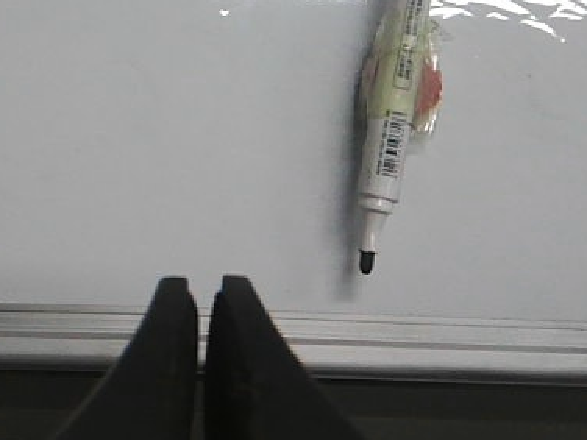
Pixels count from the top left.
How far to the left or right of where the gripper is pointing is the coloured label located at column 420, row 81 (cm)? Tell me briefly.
Maybe 8.0cm right.
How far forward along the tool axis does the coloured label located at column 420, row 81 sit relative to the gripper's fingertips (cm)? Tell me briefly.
16.6cm or so.
